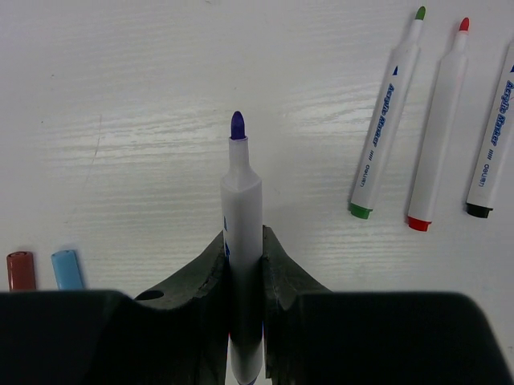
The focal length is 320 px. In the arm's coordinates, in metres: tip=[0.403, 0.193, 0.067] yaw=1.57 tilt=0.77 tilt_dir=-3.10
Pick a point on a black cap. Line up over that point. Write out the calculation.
Black cap: at (479, 212)
Going straight down, the gripper lands at: (247, 235)
Gap right in the image ≈ 0.126 m
Gap up in the image ≈ 0.006 m
Image right, in the arm's axes = (cos(yaw), sin(yaw)) = (cos(1.57), sin(1.57)) = (0.001, 1.000)
Image up, in the arm's axes = (-sin(yaw), cos(yaw)) = (-1.000, 0.001)
Move = gap right × image right + gap up × image up = 0.126 × (0.001, 1.000) + 0.006 × (-1.000, 0.001) = (-0.006, 0.126) m
Goal = tip + move = (0.403, 0.193) + (-0.006, 0.126) = (0.397, 0.319) m
Length of the move = √((-0.006)² + 0.126²) = 0.126 m
Lined up before the move (within 0.02 m)? 0.126 ≥ 0.02, so no
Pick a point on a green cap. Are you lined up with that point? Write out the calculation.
Green cap: at (357, 212)
Going straight down, the gripper lands at: (247, 235)
Gap right in the image ≈ 0.059 m
Gap up in the image ≈ 0.006 m
Image right, in the arm's axes = (cos(yaw), sin(yaw)) = (cos(1.57), sin(1.57)) = (0.001, 1.000)
Image up, in the arm's axes = (-sin(yaw), cos(yaw)) = (-1.000, 0.001)
Move = gap right × image right + gap up × image up = 0.059 × (0.001, 1.000) + 0.006 × (-1.000, 0.001) = (-0.006, 0.059) m
Goal = tip + move = (0.403, 0.193) + (-0.006, 0.059) = (0.397, 0.252) m
Length of the move = √((-0.006)² + 0.059²) = 0.059 m
Lined up (within 0.02 m)? 0.059 ≥ 0.02, so no
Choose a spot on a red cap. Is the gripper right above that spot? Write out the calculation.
Red cap: at (20, 261)
Going straight down, the gripper lands at: (247, 235)
Gap right in the image ≈ -0.137 m
Gap up in the image ≈ -0.022 m
Image right, in the arm's axes = (cos(yaw), sin(yaw)) = (cos(1.57), sin(1.57)) = (0.001, 1.000)
Image up, in the arm's axes = (-sin(yaw), cos(yaw)) = (-1.000, 0.001)
Move = gap right × image right + gap up × image up = -0.137 × (0.001, 1.000) + (-0.022) × (-1.000, 0.001) = (0.022, -0.137) m
Goal = tip + move = (0.403, 0.193) + (0.022, -0.137) = (0.425, 0.056) m
Length of the move = √(0.022² + (-0.137)²) = 0.139 m
Lined up (within 0.02 m)? 0.139 ≥ 0.02, so no
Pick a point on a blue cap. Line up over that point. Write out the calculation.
Blue cap: at (67, 270)
Going straight down, the gripper lands at: (247, 235)
Gap right in the image ≈ -0.111 m
Gap up in the image ≈ -0.029 m
Image right, in the arm's axes = (cos(yaw), sin(yaw)) = (cos(1.57), sin(1.57)) = (0.001, 1.000)
Image up, in the arm's axes = (-sin(yaw), cos(yaw)) = (-1.000, 0.001)
Move = gap right × image right + gap up × image up = -0.111 × (0.001, 1.000) + (-0.029) × (-1.000, 0.001) = (0.029, -0.111) m
Goal = tip + move = (0.403, 0.193) + (0.029, -0.111) = (0.432, 0.082) m
Length of the move = √(0.029² + (-0.111)²) = 0.115 m
Lined up before the move (within 0.02 m)? 0.115 ≥ 0.02, so no
